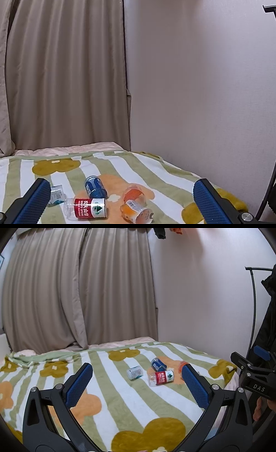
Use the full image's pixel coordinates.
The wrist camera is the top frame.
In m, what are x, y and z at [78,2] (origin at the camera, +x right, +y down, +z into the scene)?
(-0.475, -0.967, 1.171)

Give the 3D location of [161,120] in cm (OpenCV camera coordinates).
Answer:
(14.8, 5.2, 107.2)

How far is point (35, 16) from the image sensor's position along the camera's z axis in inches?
38.89

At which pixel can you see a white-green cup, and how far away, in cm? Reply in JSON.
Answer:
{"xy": [56, 193], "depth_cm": 46.6}

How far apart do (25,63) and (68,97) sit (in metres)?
0.44

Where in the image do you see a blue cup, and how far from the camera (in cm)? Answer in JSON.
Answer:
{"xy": [95, 186], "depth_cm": 51.8}

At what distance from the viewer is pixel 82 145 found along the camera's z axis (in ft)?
3.93

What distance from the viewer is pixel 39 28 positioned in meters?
1.02

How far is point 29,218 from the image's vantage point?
6.6 cm

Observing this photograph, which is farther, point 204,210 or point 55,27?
point 55,27

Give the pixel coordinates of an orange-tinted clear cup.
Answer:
[133, 194]

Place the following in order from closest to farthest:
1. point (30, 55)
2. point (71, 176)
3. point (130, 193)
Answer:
1. point (130, 193)
2. point (71, 176)
3. point (30, 55)

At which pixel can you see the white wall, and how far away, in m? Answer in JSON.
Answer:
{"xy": [190, 82], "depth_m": 0.868}

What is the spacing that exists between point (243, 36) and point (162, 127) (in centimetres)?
72.7

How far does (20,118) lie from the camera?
1.00 m

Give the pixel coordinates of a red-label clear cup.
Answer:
[85,208]

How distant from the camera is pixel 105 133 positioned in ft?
4.46

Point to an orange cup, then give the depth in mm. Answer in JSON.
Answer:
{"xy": [138, 213], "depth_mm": 364}

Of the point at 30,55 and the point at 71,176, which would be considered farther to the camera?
the point at 30,55

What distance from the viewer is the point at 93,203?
412mm

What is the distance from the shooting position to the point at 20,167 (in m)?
0.65

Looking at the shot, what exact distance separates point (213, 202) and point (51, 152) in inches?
43.48

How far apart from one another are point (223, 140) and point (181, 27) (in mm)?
658
